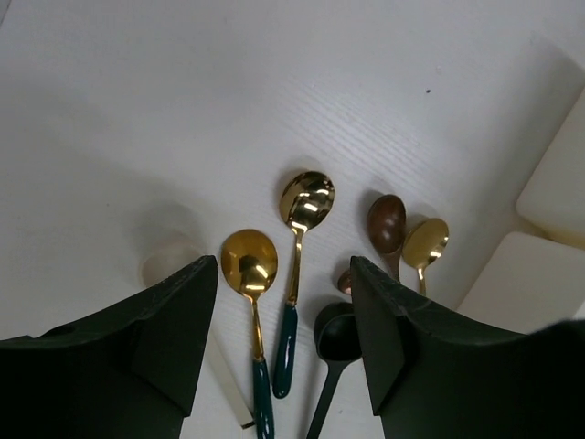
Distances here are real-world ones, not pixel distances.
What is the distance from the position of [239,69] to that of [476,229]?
0.743 ft

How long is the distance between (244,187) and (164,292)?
151 millimetres

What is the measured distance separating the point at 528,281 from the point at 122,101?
0.30 metres

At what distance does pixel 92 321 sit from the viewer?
83mm

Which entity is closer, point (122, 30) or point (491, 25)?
point (122, 30)

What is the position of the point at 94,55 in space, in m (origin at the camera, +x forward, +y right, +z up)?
(0.208, -0.118, 0.099)

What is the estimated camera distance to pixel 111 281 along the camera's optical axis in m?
0.24

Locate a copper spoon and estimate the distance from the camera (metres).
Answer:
(386, 219), 0.257 metres

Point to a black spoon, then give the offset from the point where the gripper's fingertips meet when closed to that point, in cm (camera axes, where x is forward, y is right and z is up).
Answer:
(334,338), offset (12.1, 3.5, -7.0)

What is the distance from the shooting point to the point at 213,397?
28.1cm

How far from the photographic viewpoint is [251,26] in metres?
0.22

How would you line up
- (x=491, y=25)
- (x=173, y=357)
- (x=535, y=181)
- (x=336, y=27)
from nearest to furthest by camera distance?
(x=173, y=357) < (x=336, y=27) < (x=491, y=25) < (x=535, y=181)

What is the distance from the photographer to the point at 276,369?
0.926 ft

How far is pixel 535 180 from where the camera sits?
0.945 ft

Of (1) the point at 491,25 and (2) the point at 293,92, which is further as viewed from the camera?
(1) the point at 491,25

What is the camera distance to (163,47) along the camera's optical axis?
21.5 cm

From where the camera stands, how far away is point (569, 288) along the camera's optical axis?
0.738ft

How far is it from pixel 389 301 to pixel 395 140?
0.20m

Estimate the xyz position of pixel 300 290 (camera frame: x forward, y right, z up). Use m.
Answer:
(0.275, 0.004, -0.050)
